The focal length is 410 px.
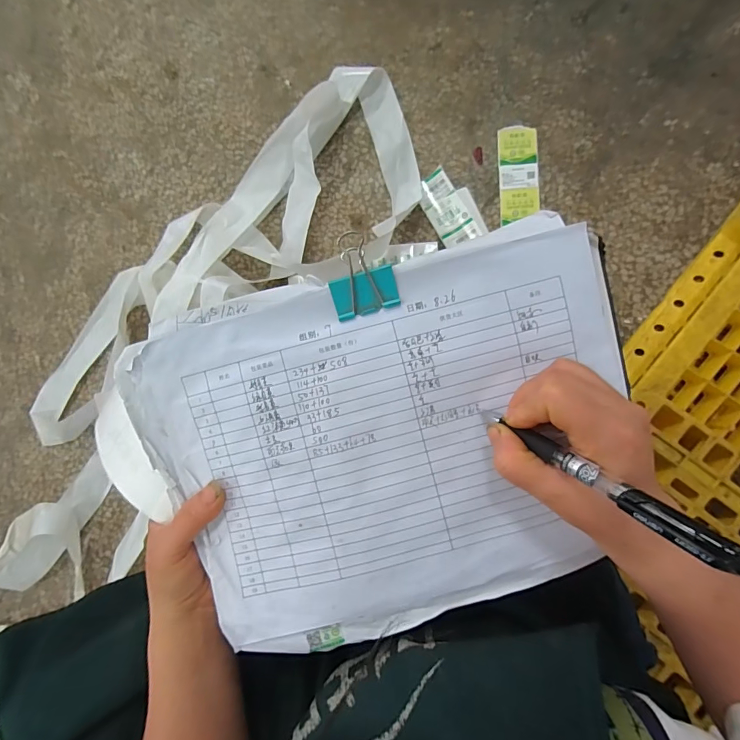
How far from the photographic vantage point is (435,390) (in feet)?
0.878

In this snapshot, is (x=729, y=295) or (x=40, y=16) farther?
(x=40, y=16)

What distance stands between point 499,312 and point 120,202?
2.616 feet

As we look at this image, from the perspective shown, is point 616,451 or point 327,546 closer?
point 616,451

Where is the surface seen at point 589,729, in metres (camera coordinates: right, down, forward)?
(0.102, 0.166, 0.192)

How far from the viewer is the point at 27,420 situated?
0.793 meters

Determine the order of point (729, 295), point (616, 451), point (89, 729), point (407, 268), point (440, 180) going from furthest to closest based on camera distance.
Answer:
point (440, 180) → point (729, 295) → point (89, 729) → point (407, 268) → point (616, 451)

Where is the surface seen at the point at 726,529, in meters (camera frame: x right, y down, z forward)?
(0.428, 0.191, 0.498)

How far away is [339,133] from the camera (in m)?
0.725

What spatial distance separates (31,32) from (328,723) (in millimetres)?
1191

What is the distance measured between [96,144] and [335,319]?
2.660 feet

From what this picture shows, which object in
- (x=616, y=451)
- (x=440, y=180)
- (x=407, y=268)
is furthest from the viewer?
(x=440, y=180)

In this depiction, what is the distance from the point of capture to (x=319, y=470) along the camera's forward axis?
0.268 m

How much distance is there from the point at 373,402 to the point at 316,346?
5.1 cm

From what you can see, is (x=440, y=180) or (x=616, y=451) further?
(x=440, y=180)

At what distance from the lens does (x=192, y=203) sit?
0.761 metres

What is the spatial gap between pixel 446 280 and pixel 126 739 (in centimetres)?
39.7

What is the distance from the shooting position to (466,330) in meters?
0.266

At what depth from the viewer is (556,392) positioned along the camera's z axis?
209mm

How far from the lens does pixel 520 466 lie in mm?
230

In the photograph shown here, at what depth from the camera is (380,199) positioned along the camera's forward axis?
0.717 metres

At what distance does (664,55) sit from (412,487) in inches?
31.88

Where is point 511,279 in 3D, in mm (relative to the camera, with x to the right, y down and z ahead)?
(90, -57, 263)
